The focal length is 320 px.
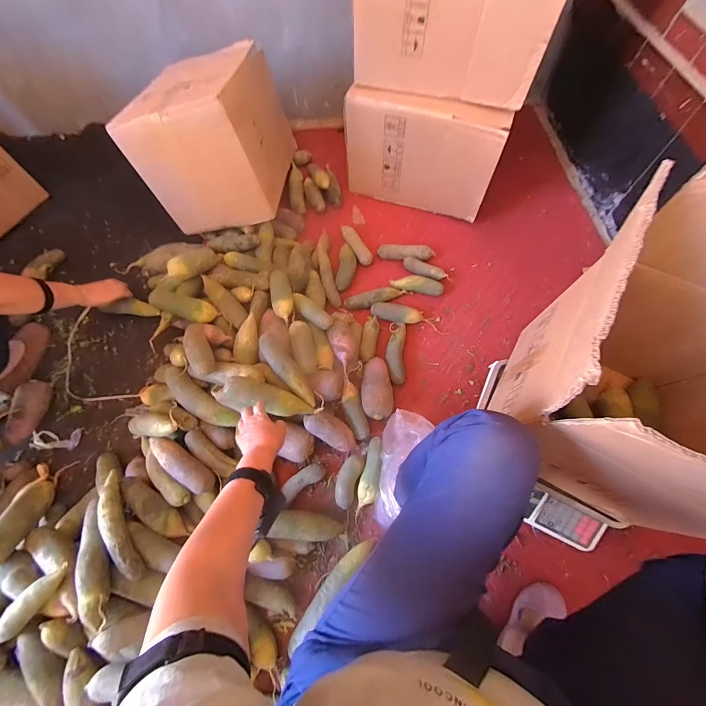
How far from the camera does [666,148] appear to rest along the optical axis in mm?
820

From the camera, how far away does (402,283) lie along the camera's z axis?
0.967m

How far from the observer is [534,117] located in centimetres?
125.9

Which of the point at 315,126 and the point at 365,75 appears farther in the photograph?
the point at 315,126

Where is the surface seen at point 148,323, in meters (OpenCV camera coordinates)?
(-0.641, -0.092, 1.002)

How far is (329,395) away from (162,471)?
0.393 meters

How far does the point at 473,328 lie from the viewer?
3.113 ft

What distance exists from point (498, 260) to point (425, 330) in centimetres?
36.4

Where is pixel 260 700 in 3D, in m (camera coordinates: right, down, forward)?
(-0.053, 0.201, 0.184)

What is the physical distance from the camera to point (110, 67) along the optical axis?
112.3cm

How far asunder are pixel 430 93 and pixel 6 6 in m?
1.330

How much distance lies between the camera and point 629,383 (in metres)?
0.661

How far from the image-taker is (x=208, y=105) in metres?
0.735

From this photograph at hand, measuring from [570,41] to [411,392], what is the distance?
51.01 inches

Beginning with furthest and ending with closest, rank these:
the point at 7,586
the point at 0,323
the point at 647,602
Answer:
the point at 0,323 → the point at 7,586 → the point at 647,602

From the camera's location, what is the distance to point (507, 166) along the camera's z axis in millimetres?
1170

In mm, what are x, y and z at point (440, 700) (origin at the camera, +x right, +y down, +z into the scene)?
(64, 256, 235)

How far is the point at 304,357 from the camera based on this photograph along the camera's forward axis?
0.802 m

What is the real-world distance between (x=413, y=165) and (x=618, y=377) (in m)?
0.810

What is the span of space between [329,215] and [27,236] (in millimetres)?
1075

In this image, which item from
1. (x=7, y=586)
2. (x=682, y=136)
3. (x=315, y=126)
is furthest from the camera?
(x=315, y=126)

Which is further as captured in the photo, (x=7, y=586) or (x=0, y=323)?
(x=0, y=323)

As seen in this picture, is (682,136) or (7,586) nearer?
(7,586)
